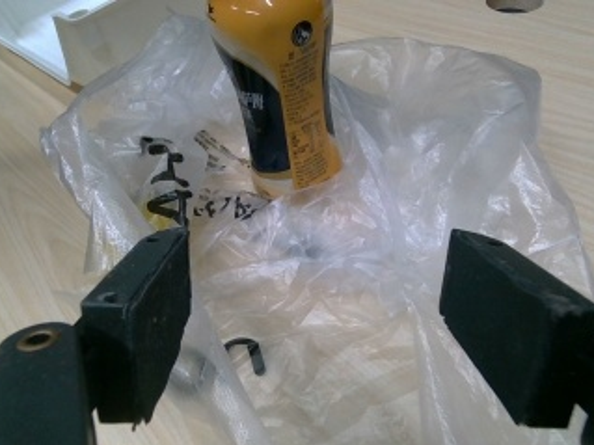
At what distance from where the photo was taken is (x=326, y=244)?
0.768ft

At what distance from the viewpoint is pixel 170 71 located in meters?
0.270

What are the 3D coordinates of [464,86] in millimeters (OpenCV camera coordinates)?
(99, -81, 245)

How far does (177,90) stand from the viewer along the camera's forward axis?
10.66 inches

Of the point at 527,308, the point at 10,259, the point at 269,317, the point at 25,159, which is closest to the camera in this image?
the point at 527,308

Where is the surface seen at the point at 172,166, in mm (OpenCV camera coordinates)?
(-72, -32, 231)

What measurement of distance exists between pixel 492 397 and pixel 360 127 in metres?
0.163

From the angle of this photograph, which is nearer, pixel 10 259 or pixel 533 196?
pixel 533 196

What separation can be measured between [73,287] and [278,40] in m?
0.193

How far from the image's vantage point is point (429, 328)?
0.652 ft

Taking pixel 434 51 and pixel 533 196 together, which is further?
pixel 434 51

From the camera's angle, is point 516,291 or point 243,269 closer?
point 516,291

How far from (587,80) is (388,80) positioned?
159mm

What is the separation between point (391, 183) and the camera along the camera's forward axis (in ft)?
0.808

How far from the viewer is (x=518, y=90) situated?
0.724ft

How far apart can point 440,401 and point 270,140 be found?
0.503ft

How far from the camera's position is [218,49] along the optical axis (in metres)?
0.193

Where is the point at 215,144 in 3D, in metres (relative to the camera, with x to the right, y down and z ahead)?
(-0.062, -0.059, 0.301)

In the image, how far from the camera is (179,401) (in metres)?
0.197

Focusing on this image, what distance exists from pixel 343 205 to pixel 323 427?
0.121m

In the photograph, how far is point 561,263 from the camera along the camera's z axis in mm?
169

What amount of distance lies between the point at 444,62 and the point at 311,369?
206 mm

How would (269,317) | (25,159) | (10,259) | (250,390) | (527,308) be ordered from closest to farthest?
(527,308) < (250,390) < (269,317) < (10,259) < (25,159)
